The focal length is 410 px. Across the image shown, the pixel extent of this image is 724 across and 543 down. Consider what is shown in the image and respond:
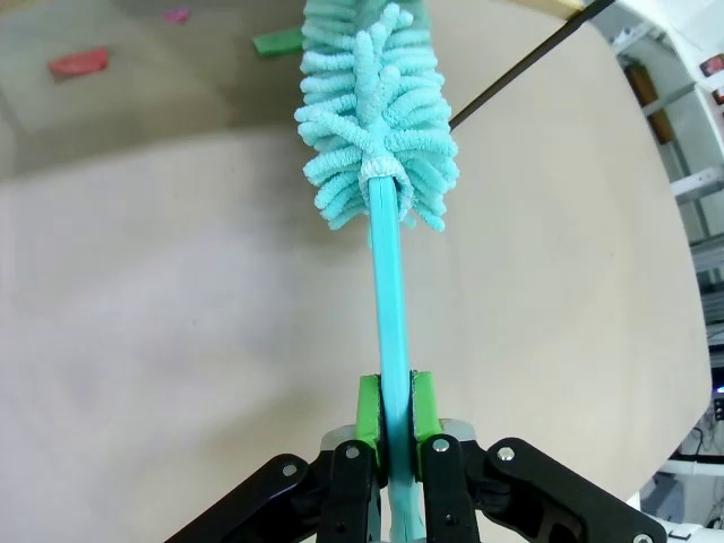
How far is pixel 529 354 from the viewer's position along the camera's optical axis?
304 mm

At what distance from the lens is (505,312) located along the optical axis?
0.301 meters

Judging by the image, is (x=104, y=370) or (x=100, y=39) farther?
(x=100, y=39)

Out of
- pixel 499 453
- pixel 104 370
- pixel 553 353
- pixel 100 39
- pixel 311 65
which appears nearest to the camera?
pixel 499 453

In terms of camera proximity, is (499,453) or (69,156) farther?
(69,156)

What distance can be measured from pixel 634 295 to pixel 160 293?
0.438 meters

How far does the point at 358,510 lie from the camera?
82 millimetres

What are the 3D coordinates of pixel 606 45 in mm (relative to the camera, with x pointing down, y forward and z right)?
(-359, 484, 367)

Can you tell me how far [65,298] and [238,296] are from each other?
104 millimetres

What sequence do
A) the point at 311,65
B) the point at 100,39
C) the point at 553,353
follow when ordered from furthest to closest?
the point at 553,353 → the point at 100,39 → the point at 311,65

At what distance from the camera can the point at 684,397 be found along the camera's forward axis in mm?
411

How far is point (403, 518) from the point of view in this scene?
0.121m

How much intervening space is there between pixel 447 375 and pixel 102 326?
0.219 metres

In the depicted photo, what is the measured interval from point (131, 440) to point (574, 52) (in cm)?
60.0

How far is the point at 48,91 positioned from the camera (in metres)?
0.195

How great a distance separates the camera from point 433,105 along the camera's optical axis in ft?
0.470

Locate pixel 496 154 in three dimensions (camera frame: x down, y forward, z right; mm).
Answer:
(-105, 327, 108)

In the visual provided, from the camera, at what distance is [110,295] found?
198mm

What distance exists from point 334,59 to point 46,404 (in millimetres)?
229

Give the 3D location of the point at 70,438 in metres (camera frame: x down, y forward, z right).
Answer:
(0.089, 0.174, -0.166)

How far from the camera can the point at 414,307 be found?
27.0cm

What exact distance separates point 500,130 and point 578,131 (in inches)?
5.00

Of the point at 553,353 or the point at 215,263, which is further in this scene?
the point at 553,353
